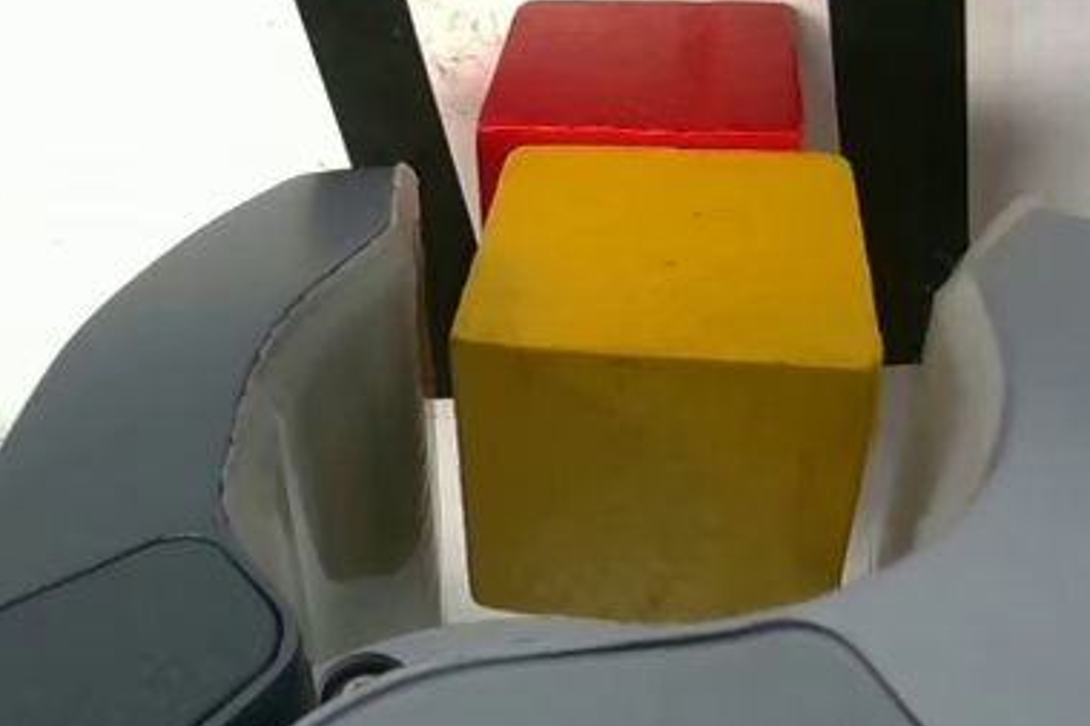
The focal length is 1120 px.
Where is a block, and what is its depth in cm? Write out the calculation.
Pixel: (664, 340)
Opposite edges: (453, 378), (874, 391)
Span in pixels = √((874 − 453)² + (391 − 378)²) = 421 px
Real span ≈ 4.0 cm
Distance from the camera = focal length × real span / span in pixels = 1120 × 4.0 / 421 = 10.6 cm
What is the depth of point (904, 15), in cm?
15.9
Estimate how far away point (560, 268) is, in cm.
11.9
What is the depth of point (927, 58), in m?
0.162
